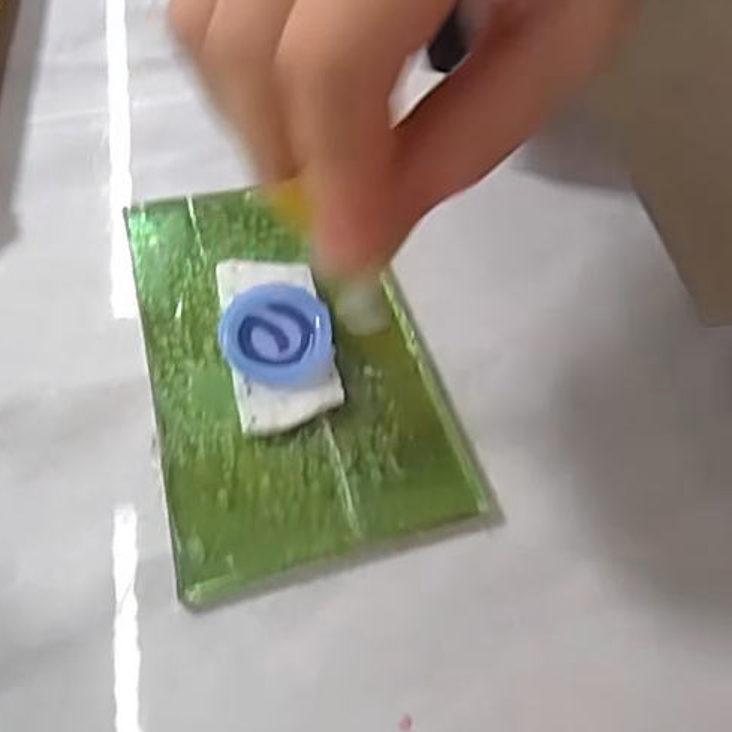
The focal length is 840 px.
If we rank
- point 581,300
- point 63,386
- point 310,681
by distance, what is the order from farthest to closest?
point 581,300 → point 63,386 → point 310,681

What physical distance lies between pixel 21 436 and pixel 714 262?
4.170ft

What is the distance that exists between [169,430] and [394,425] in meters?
0.053

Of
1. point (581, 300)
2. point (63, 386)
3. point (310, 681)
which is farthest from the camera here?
point (581, 300)

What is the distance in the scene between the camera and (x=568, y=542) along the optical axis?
0.649ft

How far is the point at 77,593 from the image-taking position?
0.182 meters

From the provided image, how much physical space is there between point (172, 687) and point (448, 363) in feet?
0.314

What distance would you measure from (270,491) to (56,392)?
58mm

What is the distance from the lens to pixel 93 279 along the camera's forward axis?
0.715 ft

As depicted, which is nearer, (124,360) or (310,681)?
(310,681)

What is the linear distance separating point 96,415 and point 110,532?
0.092 feet

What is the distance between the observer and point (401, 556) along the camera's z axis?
19.4 centimetres

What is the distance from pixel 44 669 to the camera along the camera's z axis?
0.574 ft

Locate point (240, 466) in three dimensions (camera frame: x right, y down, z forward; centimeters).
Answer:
(-2.9, 2.2, 19.5)

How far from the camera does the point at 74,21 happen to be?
0.878 feet

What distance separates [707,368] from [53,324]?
16.6 centimetres

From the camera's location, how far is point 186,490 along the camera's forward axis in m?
0.193

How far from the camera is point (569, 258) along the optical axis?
0.773ft

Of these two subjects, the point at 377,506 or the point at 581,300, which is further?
the point at 581,300

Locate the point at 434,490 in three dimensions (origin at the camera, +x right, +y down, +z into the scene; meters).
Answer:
(0.015, 0.026, 0.197)

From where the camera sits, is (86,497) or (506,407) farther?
(506,407)

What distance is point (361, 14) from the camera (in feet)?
0.377

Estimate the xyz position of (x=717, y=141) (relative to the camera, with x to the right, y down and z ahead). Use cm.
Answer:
(52.0, -33.8, 125.9)
